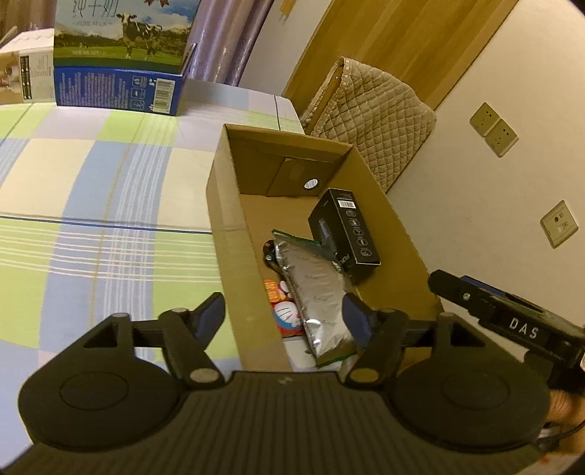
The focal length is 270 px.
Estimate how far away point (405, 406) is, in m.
0.046
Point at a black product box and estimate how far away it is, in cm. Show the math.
Location: (336, 221)
Opposite edges: (324, 193), (360, 280)
Size in pixels = √((360 - 324)² + (280 - 193)²) = 94 px
Physical size ≈ 13.9 cm
Depth = focal length · physical size / size in pixels = 270 · 13.9 / 94 = 39.9 cm
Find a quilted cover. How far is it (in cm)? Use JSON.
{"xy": [376, 113], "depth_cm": 70.9}
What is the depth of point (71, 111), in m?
0.379
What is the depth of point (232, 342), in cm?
30.0
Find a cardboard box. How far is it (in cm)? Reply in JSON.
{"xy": [260, 170], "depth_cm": 39.9}
